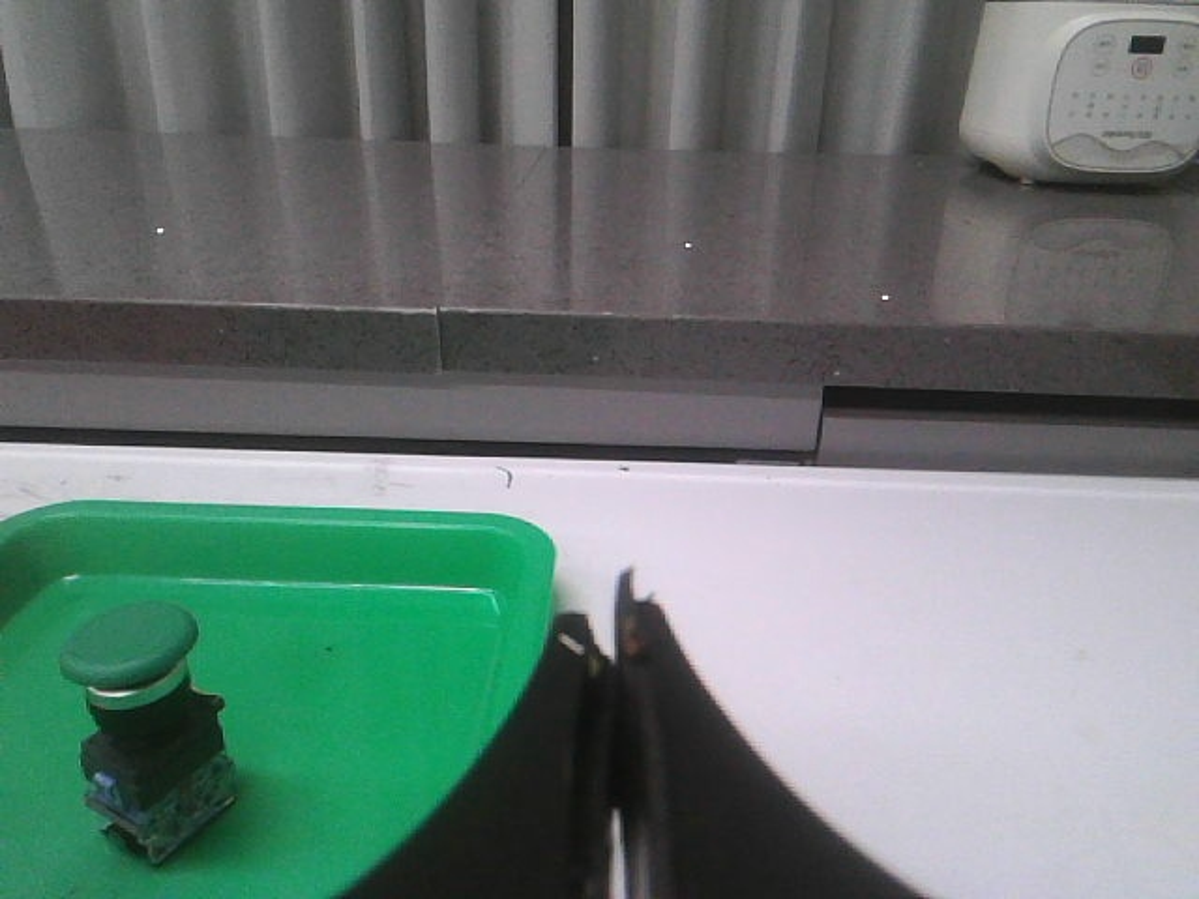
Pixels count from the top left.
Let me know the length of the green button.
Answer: 0.082 m
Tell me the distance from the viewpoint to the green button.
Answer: 0.284 m
